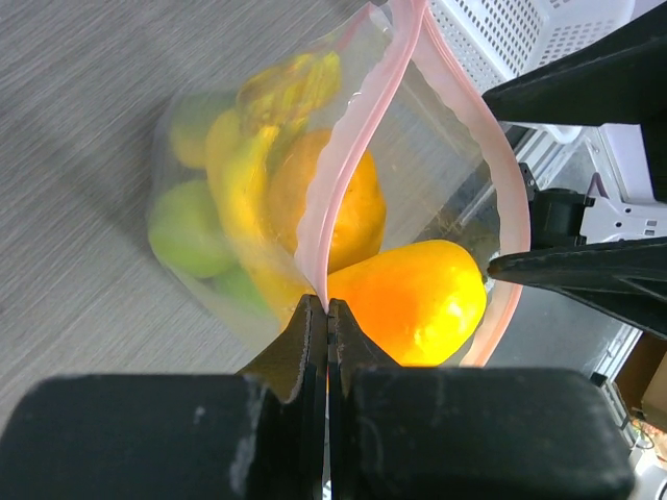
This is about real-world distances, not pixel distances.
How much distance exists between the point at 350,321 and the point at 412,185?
1.467ft

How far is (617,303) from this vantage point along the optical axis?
0.511 ft

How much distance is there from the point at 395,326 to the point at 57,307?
33.1 cm

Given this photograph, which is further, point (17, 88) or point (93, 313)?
point (93, 313)

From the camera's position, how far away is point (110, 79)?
359mm

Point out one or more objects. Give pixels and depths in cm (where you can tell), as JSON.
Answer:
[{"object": "orange-yellow fruit", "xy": [417, 302], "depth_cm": 17.9}, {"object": "pink zipper", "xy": [351, 155]}]

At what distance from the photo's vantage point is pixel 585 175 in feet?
2.387

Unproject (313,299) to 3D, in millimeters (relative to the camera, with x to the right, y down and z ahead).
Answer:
(-7, 16, 140)

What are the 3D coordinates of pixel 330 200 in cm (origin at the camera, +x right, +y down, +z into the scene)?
(-0.1, -1.6, 12.6)

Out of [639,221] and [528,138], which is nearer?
[639,221]

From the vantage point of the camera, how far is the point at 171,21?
0.376 meters

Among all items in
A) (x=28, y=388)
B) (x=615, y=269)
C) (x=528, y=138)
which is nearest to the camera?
(x=615, y=269)

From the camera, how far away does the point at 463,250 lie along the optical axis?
0.200 m

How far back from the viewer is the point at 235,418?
32mm

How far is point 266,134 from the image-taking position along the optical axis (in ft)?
0.724

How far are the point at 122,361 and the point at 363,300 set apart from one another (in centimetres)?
31.5

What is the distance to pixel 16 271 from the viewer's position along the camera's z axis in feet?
1.131

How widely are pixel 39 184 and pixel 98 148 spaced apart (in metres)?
0.057
